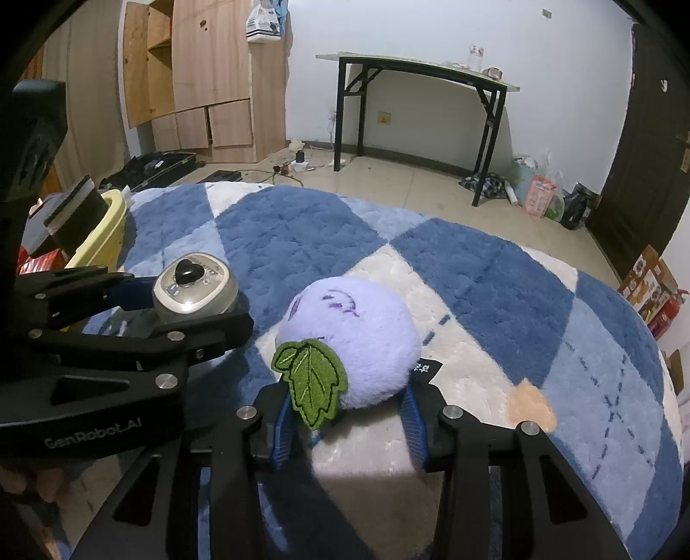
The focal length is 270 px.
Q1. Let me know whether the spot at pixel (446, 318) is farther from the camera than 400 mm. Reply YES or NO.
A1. NO

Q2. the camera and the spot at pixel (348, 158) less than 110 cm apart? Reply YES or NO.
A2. NO

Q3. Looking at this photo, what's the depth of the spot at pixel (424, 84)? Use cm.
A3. 139.5 cm

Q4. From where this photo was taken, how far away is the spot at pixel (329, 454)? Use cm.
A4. 11.6 cm

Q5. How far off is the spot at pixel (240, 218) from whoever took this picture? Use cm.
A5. 24.8 cm

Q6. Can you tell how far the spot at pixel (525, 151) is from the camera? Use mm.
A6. 1516 mm

